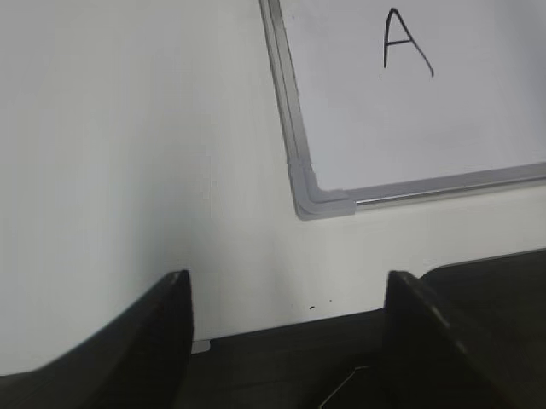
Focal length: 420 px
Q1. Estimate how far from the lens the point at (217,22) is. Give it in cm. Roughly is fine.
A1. About 43 centimeters

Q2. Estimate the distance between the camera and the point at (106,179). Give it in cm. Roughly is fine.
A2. About 37 centimeters

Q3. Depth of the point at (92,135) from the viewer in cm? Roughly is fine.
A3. About 39 centimeters

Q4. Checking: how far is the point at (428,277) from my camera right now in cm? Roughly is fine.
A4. About 34 centimeters

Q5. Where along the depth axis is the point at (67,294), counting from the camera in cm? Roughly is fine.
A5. About 34 centimeters

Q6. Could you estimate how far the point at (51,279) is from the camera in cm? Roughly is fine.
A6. About 35 centimeters

